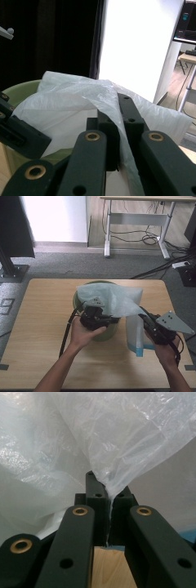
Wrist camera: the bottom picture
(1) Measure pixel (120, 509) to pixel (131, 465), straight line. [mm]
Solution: 33 mm
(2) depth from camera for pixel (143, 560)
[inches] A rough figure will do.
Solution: 3 in
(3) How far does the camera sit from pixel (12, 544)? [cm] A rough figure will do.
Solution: 6 cm
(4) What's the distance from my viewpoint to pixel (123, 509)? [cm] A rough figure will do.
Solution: 9 cm
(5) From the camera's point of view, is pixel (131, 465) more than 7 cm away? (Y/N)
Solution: Y
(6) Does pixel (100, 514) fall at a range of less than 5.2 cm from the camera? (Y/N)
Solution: N
